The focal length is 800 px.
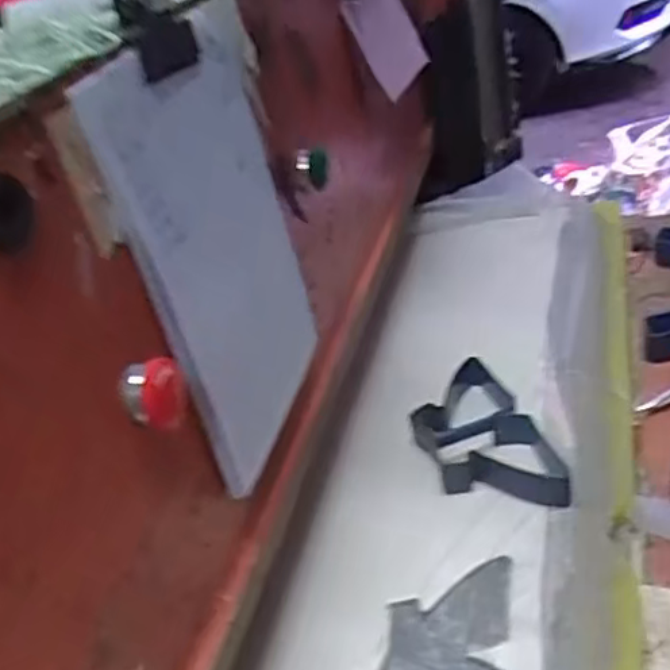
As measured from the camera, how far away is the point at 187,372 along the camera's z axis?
0.466 metres

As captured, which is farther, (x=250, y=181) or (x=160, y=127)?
(x=250, y=181)

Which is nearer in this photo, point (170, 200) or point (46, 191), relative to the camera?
point (46, 191)

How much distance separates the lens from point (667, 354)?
83.3cm

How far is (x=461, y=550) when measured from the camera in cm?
64.4

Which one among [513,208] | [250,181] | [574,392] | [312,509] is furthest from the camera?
[513,208]

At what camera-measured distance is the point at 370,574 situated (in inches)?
24.40

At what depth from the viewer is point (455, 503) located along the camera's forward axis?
68.2cm

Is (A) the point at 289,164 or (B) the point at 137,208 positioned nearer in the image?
(B) the point at 137,208

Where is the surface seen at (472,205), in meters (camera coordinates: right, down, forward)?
(0.190, -0.178, 1.115)

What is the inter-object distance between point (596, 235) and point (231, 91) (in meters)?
0.641

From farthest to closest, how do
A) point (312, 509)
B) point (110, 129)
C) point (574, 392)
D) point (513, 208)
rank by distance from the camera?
point (513, 208), point (574, 392), point (312, 509), point (110, 129)

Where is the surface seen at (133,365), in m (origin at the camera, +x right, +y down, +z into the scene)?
(-0.109, 0.016, 0.426)

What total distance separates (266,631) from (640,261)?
0.684 meters

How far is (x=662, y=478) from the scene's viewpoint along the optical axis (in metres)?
0.689

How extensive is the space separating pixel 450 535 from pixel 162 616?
291 millimetres

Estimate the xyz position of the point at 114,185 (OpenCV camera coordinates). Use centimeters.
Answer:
(-11.5, -7.8, 41.9)

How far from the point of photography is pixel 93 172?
0.406m

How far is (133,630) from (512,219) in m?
0.830

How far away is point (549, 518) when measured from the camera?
0.630 metres

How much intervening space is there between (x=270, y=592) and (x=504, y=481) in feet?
0.722

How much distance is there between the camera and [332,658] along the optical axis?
1.810 feet

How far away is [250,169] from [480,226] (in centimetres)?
59.8
